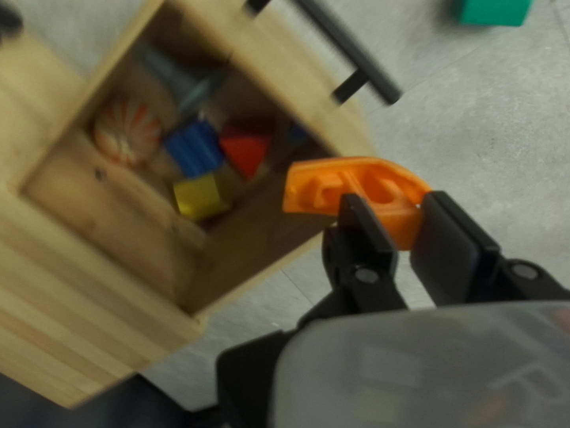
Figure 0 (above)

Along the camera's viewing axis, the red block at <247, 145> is 12.7 in out.
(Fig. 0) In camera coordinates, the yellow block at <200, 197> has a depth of 14.5 in.
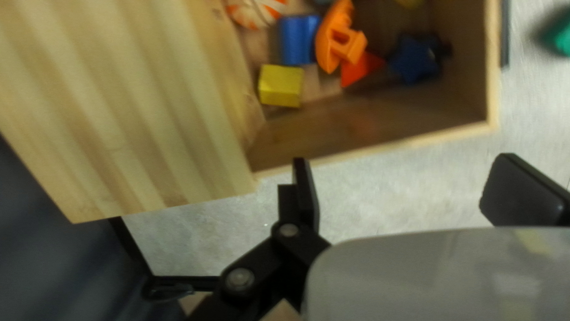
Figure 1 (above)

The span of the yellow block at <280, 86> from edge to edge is 1.7 in.
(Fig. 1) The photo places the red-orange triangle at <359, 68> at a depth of 11.7 in.
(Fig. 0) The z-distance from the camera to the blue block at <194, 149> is 13.4 in.
